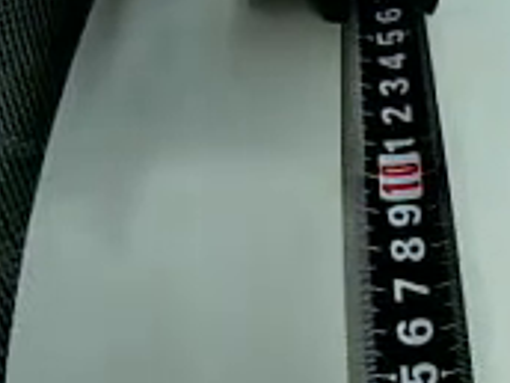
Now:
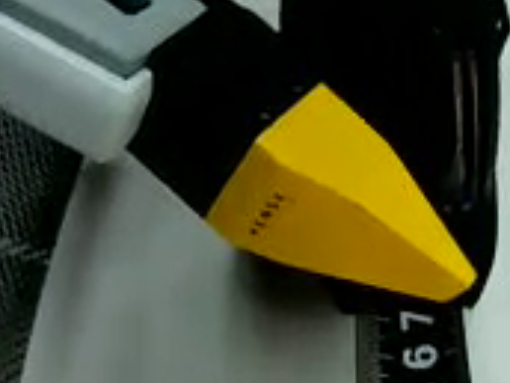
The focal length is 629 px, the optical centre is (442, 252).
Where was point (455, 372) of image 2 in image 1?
[423, 46]
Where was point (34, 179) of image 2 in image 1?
out of view
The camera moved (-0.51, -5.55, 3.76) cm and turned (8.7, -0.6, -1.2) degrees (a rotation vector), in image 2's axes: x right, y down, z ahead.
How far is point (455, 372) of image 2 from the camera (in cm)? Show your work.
Same point in image 1: (423, 46)
Lens distortion: too large to triangulate
Depth ≈ 13.2 cm
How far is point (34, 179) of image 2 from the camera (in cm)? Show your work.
Same point in image 1: out of view, so can't triangulate
Depth ≈ 19.6 cm
